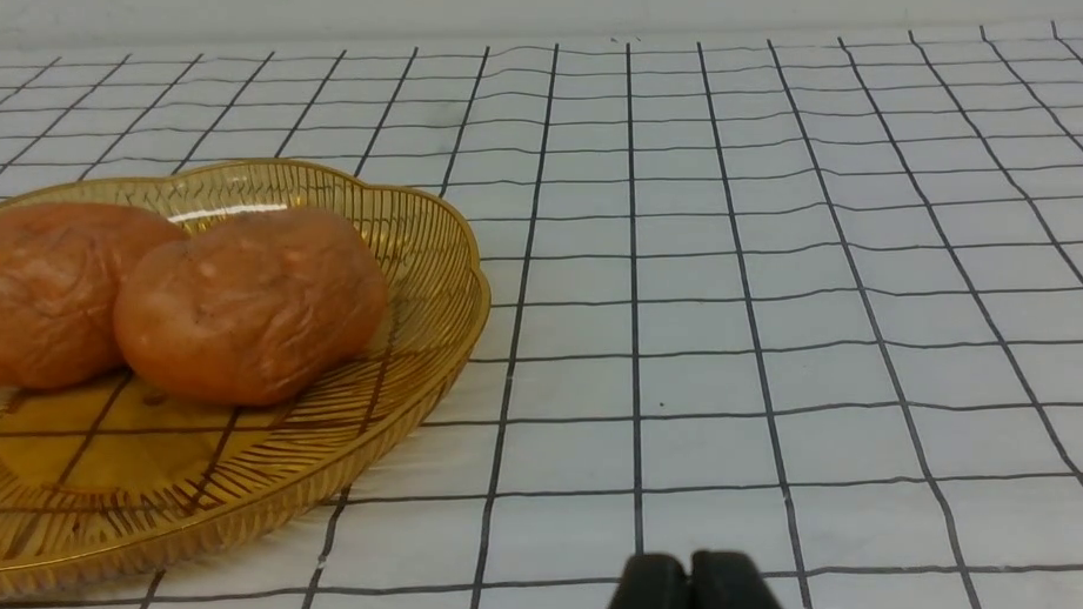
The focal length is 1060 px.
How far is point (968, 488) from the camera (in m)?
0.345
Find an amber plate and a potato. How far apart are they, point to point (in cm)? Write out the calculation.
Amber plate: pixel (74, 487), depth ≈ 35.5 cm
Potato: pixel (252, 302), depth ≈ 35.5 cm
Gap in the image plane ≈ 8.5 cm
Depth gap = 35.5 - 35.5 = 0.0 cm
Total distance = √(gap in the image plane² + depth gap²) = √(8.5² + 0.0²) = 8.5 cm
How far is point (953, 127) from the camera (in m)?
0.595
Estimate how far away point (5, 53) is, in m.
0.732
